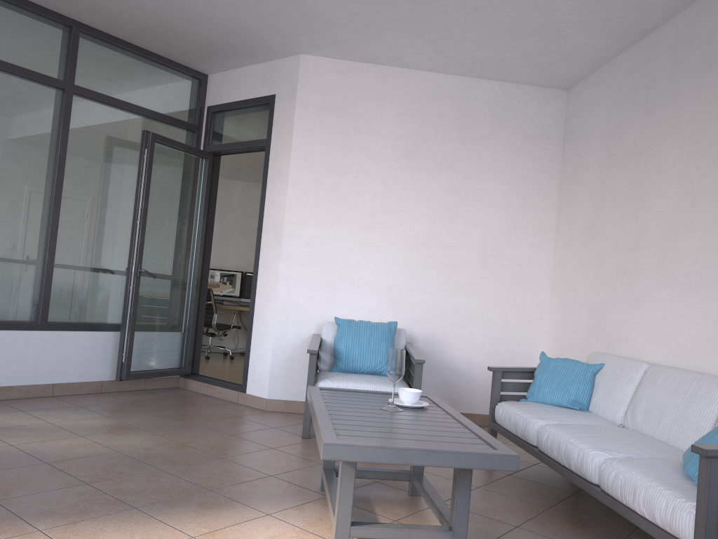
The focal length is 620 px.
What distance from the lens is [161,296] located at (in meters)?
5.28

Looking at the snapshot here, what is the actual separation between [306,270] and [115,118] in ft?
6.61

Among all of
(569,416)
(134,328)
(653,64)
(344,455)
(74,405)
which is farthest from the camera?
(134,328)

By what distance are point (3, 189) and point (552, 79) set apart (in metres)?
4.32

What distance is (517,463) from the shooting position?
2222 millimetres

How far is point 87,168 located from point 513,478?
391 centimetres

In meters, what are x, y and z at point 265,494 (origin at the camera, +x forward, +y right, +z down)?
(2.98, -0.45, 1.08)

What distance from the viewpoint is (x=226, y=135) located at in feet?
18.4

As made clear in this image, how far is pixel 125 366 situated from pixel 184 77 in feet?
8.56

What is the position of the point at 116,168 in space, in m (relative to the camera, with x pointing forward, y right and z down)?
(5.15, -2.01, -0.83)

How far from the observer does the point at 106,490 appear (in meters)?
2.84

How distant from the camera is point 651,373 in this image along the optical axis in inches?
135

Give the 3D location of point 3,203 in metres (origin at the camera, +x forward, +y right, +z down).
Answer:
(4.48, -2.56, -0.47)

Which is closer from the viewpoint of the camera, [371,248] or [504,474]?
[504,474]

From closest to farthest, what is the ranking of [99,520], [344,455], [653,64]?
[344,455], [99,520], [653,64]

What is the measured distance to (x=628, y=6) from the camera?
3.81 metres

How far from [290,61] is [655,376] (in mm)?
3621

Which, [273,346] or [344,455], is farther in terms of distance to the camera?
[273,346]

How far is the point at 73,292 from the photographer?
4.92 meters

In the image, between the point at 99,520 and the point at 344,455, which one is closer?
the point at 344,455

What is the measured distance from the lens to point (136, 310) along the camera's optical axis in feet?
16.4

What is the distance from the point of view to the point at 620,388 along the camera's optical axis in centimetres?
359

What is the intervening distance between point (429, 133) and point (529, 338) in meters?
1.91
